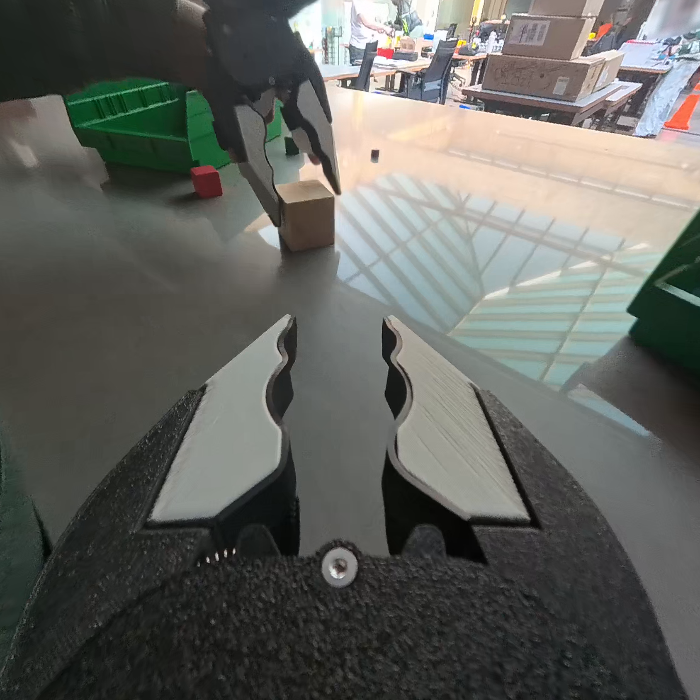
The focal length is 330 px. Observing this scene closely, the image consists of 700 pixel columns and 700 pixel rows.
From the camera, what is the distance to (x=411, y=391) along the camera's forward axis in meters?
0.094

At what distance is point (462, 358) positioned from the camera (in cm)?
25.0

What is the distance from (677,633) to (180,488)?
20.8 centimetres

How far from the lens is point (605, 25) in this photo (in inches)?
182.07

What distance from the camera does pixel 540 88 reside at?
2.086 m

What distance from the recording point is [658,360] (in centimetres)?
25.6

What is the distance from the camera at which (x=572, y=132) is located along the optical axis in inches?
28.62

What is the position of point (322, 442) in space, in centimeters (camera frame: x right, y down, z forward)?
(-1.7, 5.6, 19.8)

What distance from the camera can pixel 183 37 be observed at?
0.287m

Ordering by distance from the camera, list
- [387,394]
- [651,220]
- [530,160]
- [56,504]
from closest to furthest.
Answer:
[387,394] < [56,504] < [651,220] < [530,160]

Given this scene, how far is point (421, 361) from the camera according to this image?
0.106 meters

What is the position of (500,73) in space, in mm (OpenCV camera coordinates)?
(954, -1753, 2160)

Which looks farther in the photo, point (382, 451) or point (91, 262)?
point (91, 262)

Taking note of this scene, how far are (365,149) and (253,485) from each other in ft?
2.221

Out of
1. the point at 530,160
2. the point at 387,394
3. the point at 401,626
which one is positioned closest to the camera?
the point at 401,626

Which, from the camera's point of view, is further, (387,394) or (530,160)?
(530,160)

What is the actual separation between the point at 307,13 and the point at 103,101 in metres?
5.165

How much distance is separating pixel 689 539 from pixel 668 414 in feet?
0.273

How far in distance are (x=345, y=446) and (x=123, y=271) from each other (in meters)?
0.280

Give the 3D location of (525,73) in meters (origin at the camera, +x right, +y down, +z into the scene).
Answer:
(1.069, -1.686, 2.084)

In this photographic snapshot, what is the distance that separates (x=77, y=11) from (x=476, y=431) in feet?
1.336

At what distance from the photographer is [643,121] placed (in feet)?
14.624

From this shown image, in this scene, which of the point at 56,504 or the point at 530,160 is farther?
the point at 530,160
